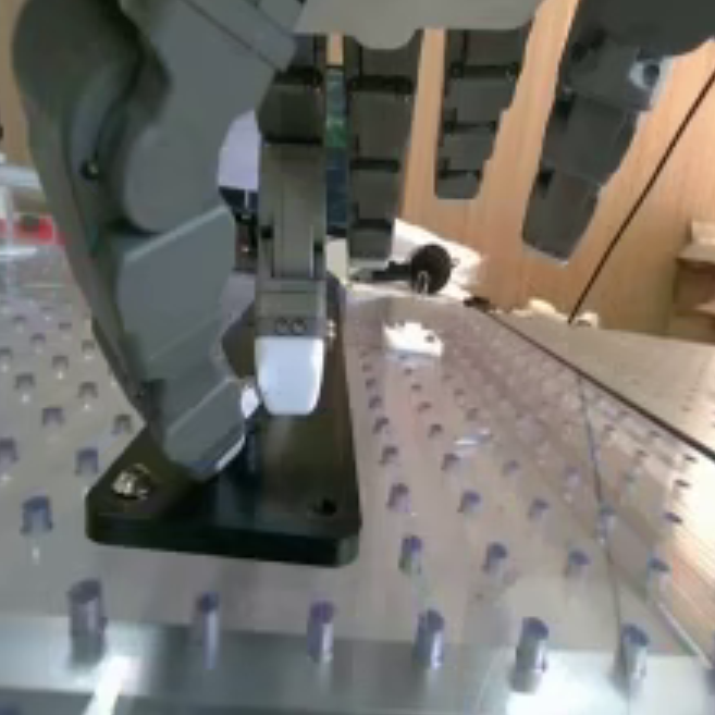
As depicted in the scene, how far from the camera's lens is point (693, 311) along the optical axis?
2.815 meters

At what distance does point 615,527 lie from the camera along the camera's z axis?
5.86 inches

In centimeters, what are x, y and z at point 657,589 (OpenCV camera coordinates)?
(8.4, 4.9, 12.3)

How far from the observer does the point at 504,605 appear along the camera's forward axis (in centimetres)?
11.0

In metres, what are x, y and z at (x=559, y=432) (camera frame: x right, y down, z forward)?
(0.100, 0.028, 0.218)

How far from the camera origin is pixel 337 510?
12.1 cm

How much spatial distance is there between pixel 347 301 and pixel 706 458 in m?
0.310

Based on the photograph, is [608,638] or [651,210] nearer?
[608,638]

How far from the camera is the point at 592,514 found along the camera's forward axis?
0.504ft

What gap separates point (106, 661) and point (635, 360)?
45.9cm

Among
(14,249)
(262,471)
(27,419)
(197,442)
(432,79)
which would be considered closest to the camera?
(197,442)

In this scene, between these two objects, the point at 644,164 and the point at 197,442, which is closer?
the point at 197,442

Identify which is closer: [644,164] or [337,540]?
[337,540]

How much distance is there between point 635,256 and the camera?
9.561 ft

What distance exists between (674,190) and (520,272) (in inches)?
43.85

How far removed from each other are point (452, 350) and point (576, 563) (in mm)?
217

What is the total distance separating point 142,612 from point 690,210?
3664mm

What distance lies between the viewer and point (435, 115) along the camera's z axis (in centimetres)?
259.8

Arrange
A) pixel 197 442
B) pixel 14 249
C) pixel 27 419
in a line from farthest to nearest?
pixel 14 249
pixel 27 419
pixel 197 442

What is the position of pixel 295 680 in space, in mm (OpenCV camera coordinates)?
(-12, 47, 86)

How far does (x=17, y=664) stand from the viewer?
82 mm

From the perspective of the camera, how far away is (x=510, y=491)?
161mm

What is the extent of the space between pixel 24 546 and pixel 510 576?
12.1 centimetres
